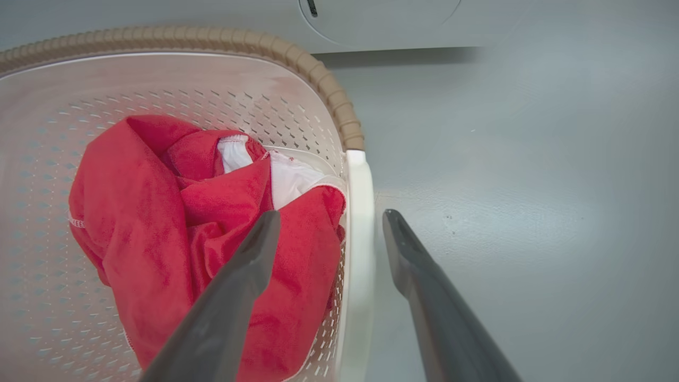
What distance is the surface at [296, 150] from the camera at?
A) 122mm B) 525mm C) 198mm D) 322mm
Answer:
C
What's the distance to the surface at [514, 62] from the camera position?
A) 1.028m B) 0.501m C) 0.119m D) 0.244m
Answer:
D
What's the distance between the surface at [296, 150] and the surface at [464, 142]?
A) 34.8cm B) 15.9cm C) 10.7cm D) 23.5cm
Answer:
B
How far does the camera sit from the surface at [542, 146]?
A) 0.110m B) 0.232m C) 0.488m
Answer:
B
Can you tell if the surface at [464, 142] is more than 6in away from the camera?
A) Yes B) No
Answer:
A
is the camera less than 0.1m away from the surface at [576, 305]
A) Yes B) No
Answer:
B
